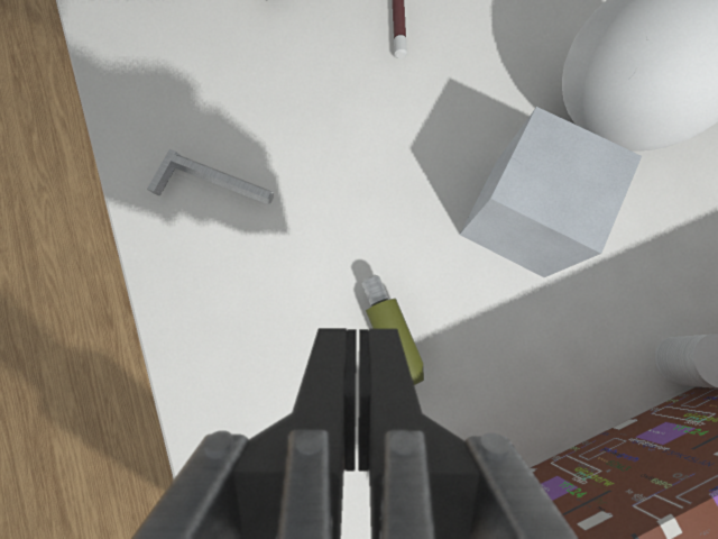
Out of the hex key at (205, 174) and the ball at (645, 72), which is closer in?
Answer:
ball
Compute the depth of the spot at (482, 425) in camera coordinates. Use millimetres.
Answer:
184
What is the depth value of the block at (552, 195), in millimetres?
Answer:
159
How much distance lies between the spot at (691, 154) and the block at (552, 195), point to point, in millimetres?
Answer:
123
